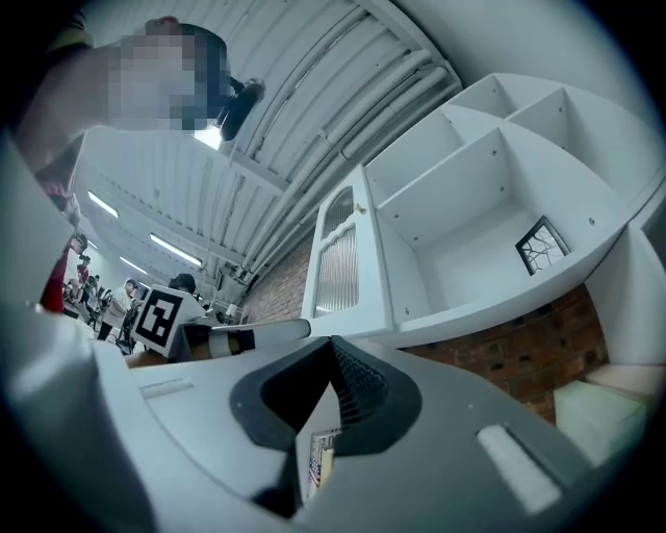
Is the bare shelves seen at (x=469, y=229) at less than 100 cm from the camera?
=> Yes
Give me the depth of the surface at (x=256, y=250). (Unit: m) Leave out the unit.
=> 2.199
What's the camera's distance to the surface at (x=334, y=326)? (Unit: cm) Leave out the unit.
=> 33.4
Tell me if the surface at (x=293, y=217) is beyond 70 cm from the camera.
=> Yes
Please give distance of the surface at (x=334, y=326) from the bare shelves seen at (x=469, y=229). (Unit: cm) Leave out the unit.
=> 50.4
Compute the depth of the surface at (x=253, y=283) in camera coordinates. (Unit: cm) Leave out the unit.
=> 314.8
